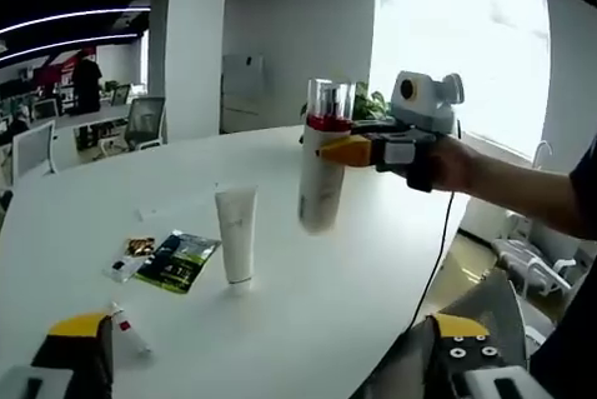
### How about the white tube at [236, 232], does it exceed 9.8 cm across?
No.

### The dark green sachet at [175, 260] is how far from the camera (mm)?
The dark green sachet at [175, 260] sits about 472 mm away.

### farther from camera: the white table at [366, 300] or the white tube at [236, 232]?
The white table, I'd say.

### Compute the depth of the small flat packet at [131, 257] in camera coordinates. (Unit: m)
It's 0.466 m away.

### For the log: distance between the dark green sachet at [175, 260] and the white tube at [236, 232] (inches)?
7.6 in or so.

